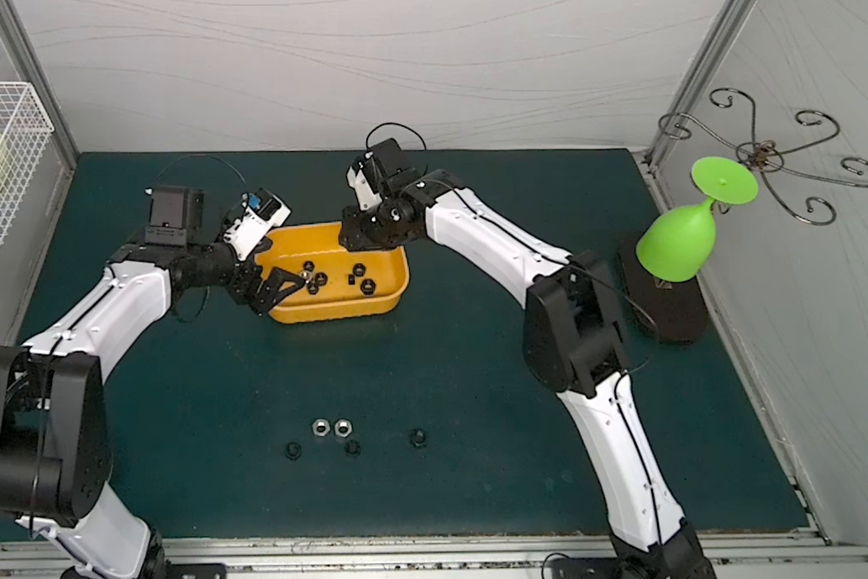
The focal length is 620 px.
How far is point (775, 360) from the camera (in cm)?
94.6
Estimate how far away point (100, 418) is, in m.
0.486
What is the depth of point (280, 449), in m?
0.868
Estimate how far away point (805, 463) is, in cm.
89.9
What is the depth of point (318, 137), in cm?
122.4
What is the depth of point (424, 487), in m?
0.844
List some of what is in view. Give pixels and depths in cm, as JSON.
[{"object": "black cylinder stand", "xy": [686, 310], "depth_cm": 99.8}, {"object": "green plastic goblet", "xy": [677, 244], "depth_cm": 80.3}]
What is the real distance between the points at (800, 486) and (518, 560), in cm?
43.3
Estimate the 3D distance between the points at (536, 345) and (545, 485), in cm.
32.6
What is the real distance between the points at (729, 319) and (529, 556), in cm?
56.2
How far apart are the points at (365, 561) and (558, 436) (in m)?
0.306
